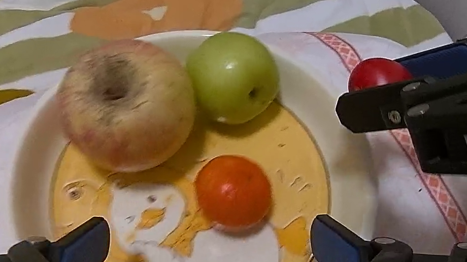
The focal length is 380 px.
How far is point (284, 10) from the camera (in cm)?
58.5
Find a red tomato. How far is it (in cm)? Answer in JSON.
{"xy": [375, 71], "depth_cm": 15.7}
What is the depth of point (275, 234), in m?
0.20
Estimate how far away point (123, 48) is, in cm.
18.6
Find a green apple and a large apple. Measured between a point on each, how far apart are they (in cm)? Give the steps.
Green apple: at (232, 71), depth ≈ 20.7 cm
Large apple: at (128, 97), depth ≈ 18.0 cm
Offset in the image plane ≈ 5.4 cm
Depth offset = 20.7 − 18.0 = 2.7 cm
Total distance = √(offset in the image plane² + depth offset²) = √(5.4² + 2.7²) = 6.0 cm
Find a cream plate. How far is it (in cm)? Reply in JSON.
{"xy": [347, 160], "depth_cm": 20.4}
